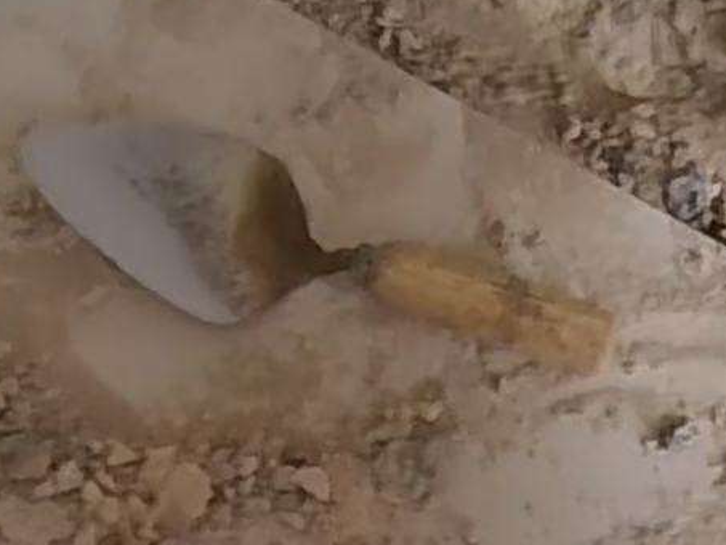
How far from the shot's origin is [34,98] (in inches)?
24.88

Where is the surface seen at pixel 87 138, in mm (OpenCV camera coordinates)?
(-136, -66, 579)

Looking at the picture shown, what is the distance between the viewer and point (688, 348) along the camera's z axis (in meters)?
0.596

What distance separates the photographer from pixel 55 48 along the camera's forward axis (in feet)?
2.083

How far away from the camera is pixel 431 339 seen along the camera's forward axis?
0.600 meters

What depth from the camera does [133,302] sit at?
607 mm

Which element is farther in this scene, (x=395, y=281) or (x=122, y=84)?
(x=122, y=84)

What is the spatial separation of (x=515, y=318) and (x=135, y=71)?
0.803 ft

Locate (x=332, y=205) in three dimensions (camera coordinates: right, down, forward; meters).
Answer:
(-0.016, -0.035, 0.615)

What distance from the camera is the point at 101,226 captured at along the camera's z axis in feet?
1.920

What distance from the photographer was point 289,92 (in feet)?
2.037

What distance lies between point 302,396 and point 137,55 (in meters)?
0.204

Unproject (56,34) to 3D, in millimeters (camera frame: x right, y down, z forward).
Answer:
(-166, -129, 635)

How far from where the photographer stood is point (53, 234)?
617 millimetres

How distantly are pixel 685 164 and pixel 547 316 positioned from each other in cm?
12.6

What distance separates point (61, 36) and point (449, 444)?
30.1cm

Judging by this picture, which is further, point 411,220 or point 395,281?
point 411,220

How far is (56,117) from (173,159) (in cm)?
8.1

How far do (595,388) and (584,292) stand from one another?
0.049 metres

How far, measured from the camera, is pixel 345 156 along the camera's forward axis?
2.032 feet
